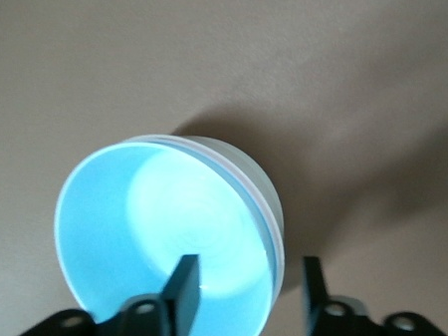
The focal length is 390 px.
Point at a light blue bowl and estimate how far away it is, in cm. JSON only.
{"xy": [151, 199], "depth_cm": 24.0}
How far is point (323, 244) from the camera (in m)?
0.23
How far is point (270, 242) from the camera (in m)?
0.19
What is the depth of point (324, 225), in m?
0.23
